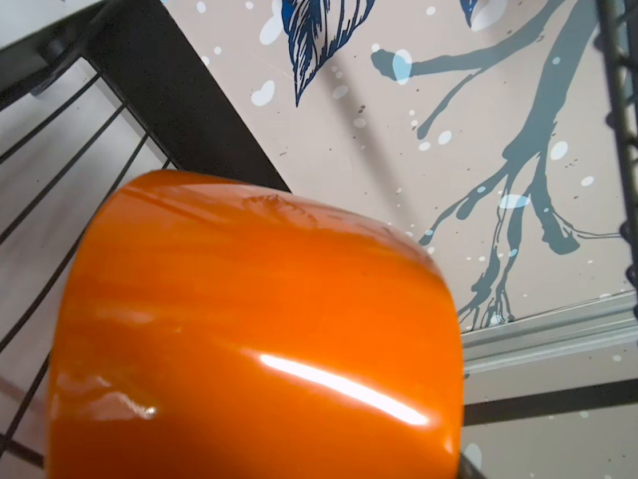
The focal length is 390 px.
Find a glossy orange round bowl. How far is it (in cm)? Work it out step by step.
Position in the image: (254, 405)
Endpoints: (51, 375), (462, 375)
Size in pixels = 462 − 51 = 411 px
Real size ≈ 7.4 cm
Distance = focal length × real size ÷ size in pixels = 390 × 7.4 ÷ 411 = 7.0 cm
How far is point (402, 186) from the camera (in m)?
0.44
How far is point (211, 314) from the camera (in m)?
0.07
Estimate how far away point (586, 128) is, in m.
0.37
